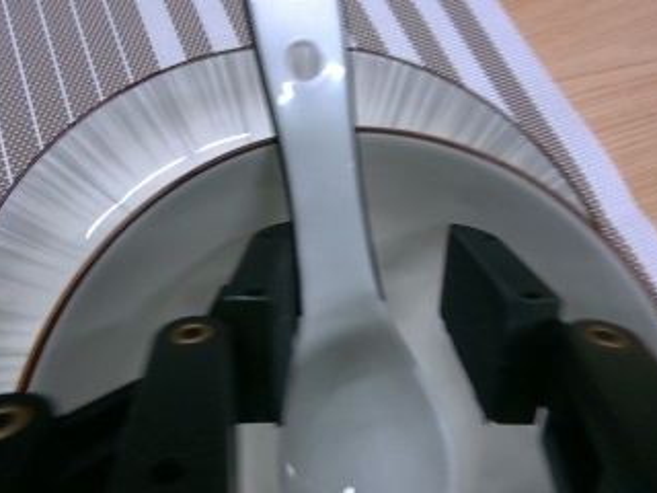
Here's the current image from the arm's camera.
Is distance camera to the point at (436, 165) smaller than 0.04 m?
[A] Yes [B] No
[B] No
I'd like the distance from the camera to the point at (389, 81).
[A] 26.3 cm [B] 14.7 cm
[B] 14.7 cm
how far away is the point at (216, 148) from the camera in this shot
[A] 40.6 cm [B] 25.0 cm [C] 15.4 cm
[C] 15.4 cm
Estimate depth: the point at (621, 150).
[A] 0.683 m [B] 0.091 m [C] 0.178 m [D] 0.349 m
[C] 0.178 m
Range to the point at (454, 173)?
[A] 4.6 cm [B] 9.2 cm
[B] 9.2 cm
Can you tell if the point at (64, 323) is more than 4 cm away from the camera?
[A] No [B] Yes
[B] Yes
